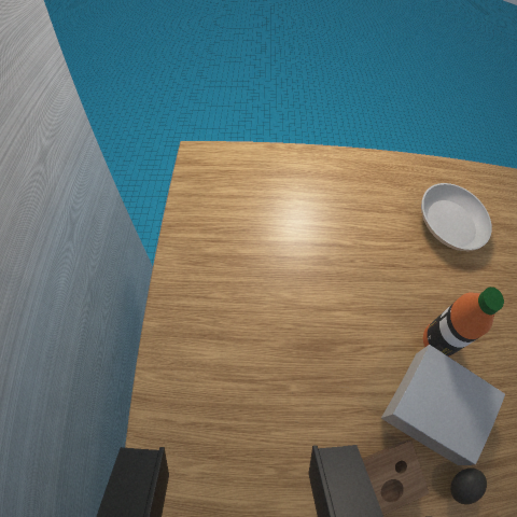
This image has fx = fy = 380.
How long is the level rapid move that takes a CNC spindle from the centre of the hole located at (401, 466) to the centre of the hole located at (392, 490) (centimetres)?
3
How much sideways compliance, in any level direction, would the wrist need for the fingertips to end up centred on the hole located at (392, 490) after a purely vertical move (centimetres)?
18
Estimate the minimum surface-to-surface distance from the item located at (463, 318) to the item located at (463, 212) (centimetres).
12
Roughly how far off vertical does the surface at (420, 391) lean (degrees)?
90
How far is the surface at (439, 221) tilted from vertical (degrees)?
90
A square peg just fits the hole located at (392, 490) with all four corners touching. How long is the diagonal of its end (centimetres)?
3
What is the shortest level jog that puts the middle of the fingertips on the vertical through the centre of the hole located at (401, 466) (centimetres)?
19
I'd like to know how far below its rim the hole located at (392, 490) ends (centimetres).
1
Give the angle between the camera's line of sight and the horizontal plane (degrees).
60
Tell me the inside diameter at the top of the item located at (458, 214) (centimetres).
13
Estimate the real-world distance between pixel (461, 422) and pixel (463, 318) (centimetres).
14
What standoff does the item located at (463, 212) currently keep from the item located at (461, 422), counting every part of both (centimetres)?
19
